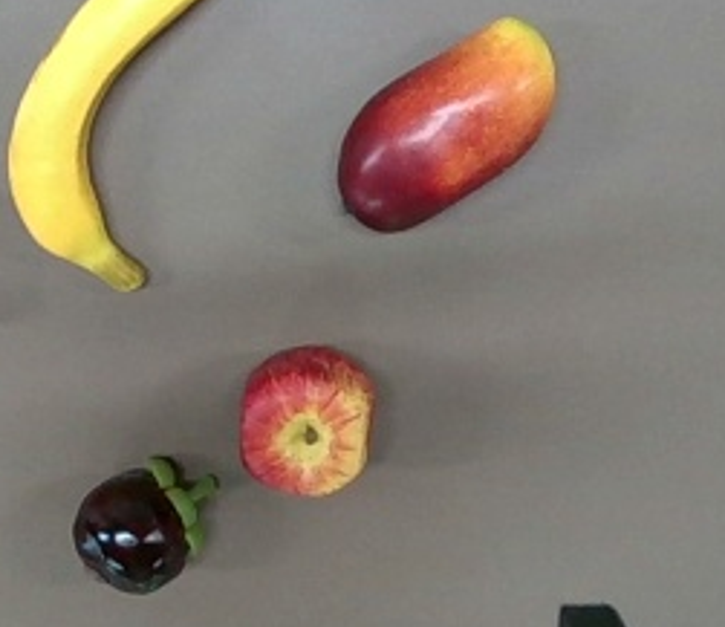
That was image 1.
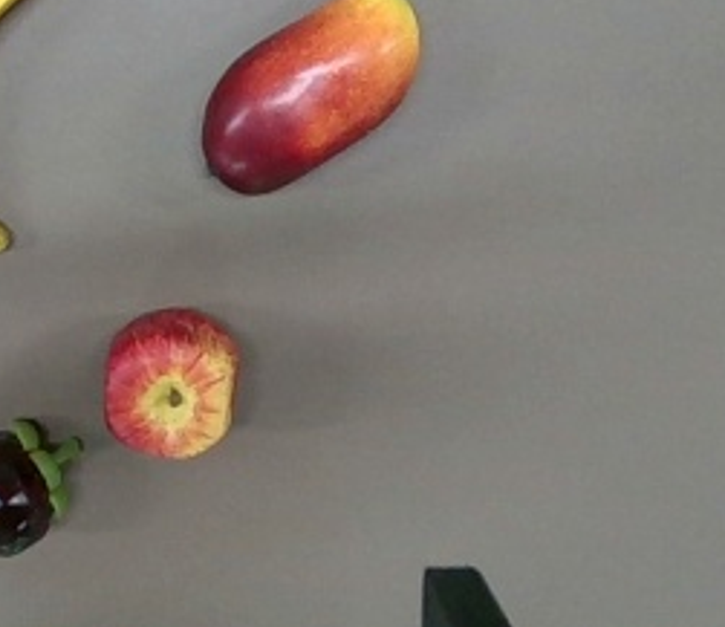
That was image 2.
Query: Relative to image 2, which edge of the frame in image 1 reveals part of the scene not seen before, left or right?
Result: Left
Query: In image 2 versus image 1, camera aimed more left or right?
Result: Right
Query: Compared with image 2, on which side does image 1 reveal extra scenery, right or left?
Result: Left
